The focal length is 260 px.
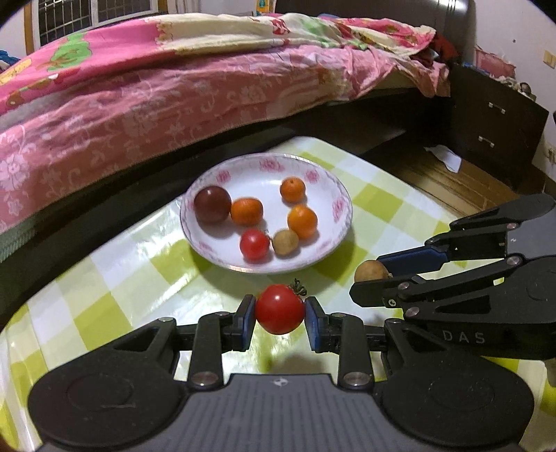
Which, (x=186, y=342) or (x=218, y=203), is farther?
(x=218, y=203)

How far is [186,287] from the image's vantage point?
0.241 meters

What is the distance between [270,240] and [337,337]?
0.159 metres

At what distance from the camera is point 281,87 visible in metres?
0.354

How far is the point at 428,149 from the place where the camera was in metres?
1.101

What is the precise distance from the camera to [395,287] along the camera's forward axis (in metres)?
0.142

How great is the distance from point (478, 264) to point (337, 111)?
0.393 meters

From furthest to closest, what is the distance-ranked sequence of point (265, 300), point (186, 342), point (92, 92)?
point (92, 92) → point (265, 300) → point (186, 342)

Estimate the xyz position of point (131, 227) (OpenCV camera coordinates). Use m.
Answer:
(-0.179, -0.016, 0.277)

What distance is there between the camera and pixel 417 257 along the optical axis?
0.529 ft

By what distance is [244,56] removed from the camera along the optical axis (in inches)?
12.37

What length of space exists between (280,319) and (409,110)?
0.923 metres

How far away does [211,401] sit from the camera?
5.2 centimetres

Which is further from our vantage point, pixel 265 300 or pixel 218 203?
pixel 218 203

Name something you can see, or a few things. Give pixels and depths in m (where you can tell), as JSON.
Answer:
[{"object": "dark drawer cabinet", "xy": [493, 118]}, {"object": "brown fruit", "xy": [370, 272], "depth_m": 0.172}, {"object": "pink quilt", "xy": [139, 90], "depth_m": 0.236}, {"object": "red tomato", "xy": [280, 308], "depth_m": 0.137}, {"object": "dark plum", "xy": [212, 204], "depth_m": 0.261}, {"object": "white flowered plate", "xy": [323, 188], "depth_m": 0.308}]

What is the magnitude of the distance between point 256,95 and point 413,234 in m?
0.287

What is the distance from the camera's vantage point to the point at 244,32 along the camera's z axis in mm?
325

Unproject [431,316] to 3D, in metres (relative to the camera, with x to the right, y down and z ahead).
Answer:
(0.068, 0.034, 0.097)
